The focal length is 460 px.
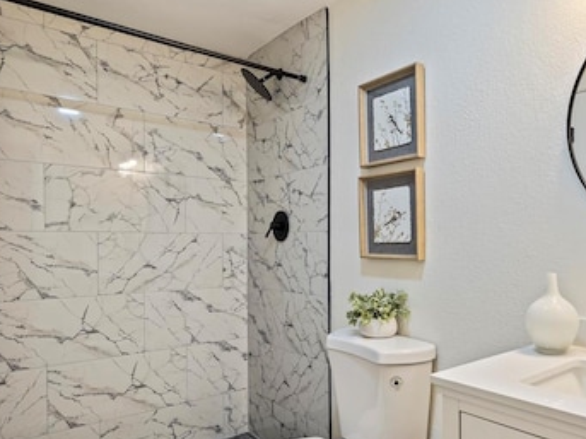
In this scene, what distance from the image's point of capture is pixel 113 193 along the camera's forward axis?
2.56 meters

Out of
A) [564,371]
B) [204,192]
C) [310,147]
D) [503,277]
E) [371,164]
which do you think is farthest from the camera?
[204,192]

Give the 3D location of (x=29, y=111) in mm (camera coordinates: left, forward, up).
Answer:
(1166, 2422, 485)

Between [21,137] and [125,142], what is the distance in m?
0.42

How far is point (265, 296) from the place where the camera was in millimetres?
2675

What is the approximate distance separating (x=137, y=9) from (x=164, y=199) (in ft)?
3.03

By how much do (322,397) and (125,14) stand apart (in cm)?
206

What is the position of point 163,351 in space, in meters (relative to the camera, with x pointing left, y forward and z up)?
(0.66, 2.62, -0.72)

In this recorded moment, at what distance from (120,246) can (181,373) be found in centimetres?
76

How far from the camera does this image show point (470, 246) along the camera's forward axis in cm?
145

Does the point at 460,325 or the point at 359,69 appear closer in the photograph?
the point at 460,325

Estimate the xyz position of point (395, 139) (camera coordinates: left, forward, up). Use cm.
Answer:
(-41, 176, 31)

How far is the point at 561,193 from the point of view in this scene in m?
1.19

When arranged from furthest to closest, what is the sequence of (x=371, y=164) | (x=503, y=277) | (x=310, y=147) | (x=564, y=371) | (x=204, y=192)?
(x=204, y=192), (x=310, y=147), (x=371, y=164), (x=503, y=277), (x=564, y=371)

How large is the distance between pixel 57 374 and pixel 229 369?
835 mm

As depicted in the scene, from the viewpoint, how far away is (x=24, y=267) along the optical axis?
7.79 ft

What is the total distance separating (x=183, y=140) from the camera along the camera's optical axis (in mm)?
2740

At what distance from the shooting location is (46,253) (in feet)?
7.94

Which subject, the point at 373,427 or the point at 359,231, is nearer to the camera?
the point at 373,427

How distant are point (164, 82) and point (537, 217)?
2.14 metres

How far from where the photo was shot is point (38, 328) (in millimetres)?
2377

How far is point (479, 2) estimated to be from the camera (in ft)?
4.82
